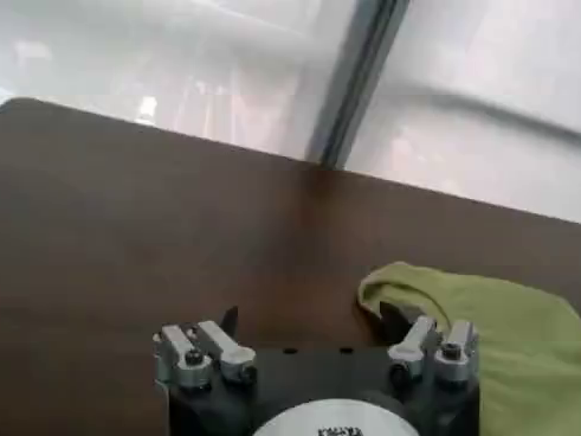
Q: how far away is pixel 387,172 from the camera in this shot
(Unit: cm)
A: 92.8 centimetres
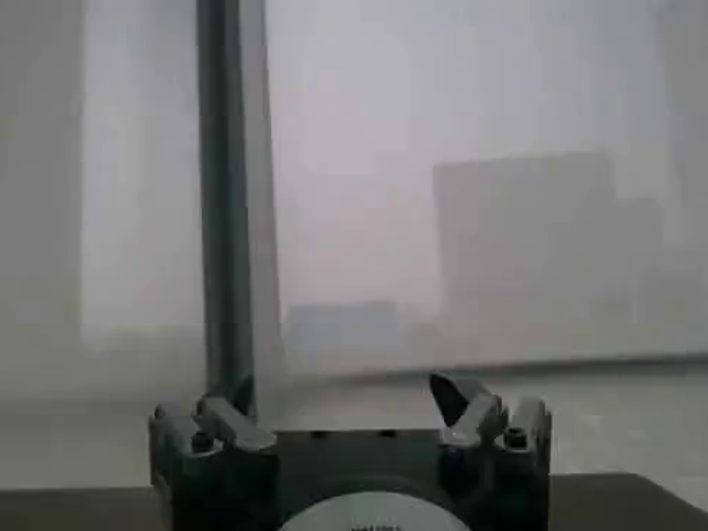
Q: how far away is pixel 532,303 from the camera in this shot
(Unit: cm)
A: 91.7 centimetres
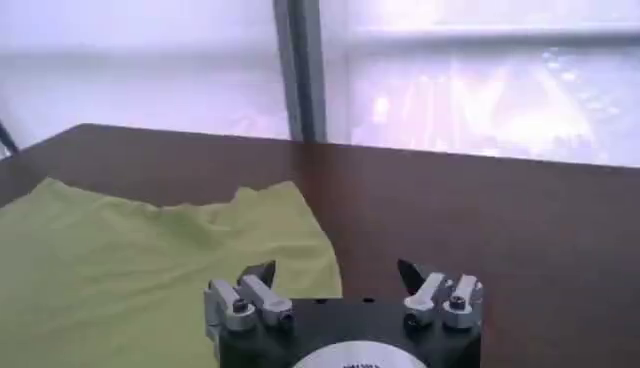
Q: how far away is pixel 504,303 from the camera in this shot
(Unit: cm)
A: 31.6 centimetres
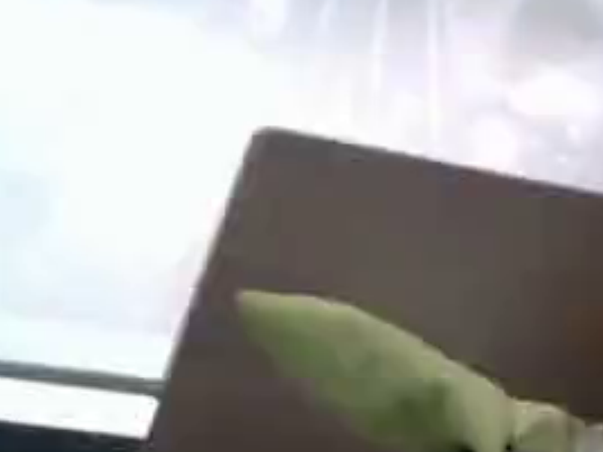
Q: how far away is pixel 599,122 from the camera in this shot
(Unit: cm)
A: 82.9 centimetres
